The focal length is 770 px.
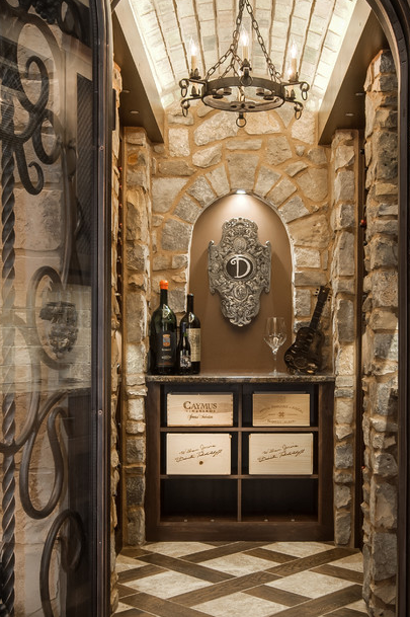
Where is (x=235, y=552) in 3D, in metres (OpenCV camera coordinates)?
(0.16, 1.33, 4.14)

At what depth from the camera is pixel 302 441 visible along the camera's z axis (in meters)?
4.37

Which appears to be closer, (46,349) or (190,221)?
(46,349)

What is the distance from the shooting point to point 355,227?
4215mm

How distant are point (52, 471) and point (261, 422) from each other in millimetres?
2991

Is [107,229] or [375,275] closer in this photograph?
[107,229]

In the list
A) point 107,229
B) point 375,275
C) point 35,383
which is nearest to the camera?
point 35,383

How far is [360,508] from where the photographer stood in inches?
164

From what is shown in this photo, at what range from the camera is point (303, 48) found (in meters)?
4.26

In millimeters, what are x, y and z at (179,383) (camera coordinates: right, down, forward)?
(-143, 427, 4383)

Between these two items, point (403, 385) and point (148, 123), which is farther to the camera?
point (148, 123)

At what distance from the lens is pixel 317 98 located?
475cm

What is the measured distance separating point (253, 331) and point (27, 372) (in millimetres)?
3492

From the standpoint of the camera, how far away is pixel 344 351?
4237 mm

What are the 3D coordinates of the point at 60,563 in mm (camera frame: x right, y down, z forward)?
(-286, 504, 1513)

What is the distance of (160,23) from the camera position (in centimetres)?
400

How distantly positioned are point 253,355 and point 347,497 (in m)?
1.10

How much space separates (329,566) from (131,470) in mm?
1179

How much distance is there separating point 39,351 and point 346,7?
2.90 meters

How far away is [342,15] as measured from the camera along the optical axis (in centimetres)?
380

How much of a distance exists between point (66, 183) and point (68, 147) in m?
0.07

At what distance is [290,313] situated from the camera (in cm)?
482

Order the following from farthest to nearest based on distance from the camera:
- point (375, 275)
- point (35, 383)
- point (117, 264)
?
point (117, 264), point (375, 275), point (35, 383)
